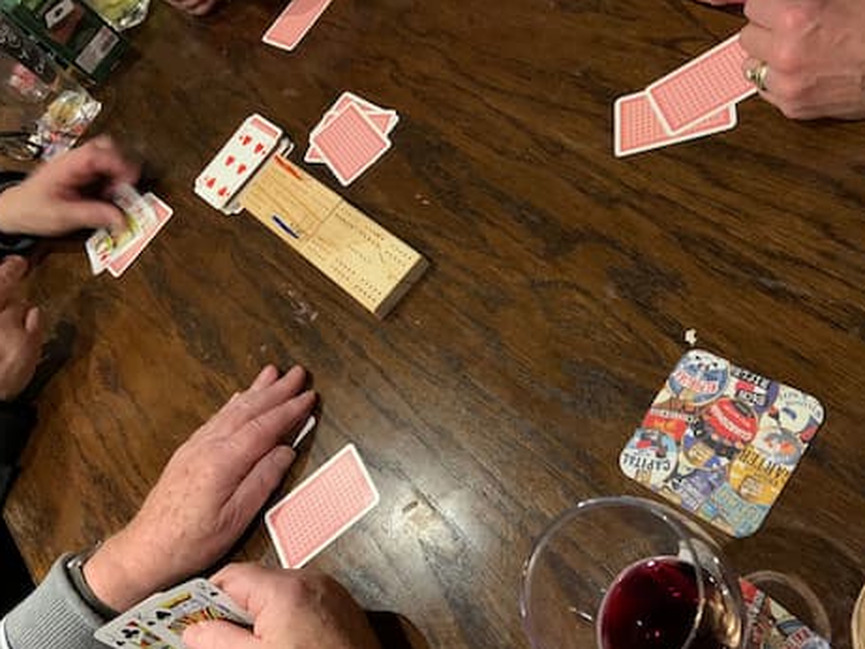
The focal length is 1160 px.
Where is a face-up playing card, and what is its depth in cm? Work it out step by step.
Pixel: (169, 627)
Endpoints: (107, 646), (242, 610)
Apparent size = √((242 − 107)² + (646 − 610)²) = 140 px
Physical size ≈ 7.9 cm
Distance = focal length × physical size / apparent size = 1160 × 7.9 / 140 = 65.5 cm
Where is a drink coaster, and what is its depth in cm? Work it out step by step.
Pixel: (721, 441)
Endpoints: (620, 462), (822, 419)
Apparent size = √((822 − 620)² + (462 − 419)²) = 207 px
Physical size ≈ 11.0 cm
Distance = focal length × physical size / apparent size = 1160 × 11.0 / 207 = 61.6 cm
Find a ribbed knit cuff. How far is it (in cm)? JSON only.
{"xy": [59, 636], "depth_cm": 69.6}
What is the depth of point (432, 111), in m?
0.801
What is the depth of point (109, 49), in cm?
96.2
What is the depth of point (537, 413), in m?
0.665
